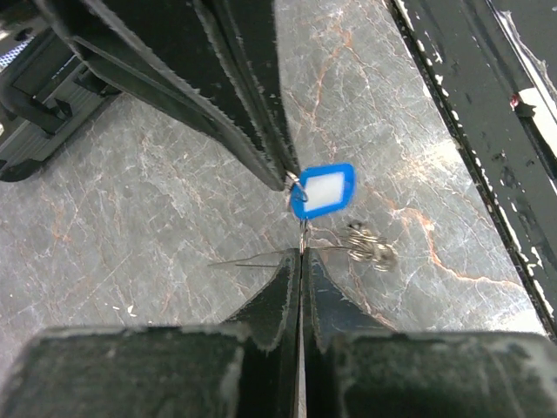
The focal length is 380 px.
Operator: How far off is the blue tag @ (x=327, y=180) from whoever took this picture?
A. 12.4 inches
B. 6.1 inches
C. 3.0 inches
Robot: B
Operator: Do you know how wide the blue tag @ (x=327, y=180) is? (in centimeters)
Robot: 2.0 centimeters
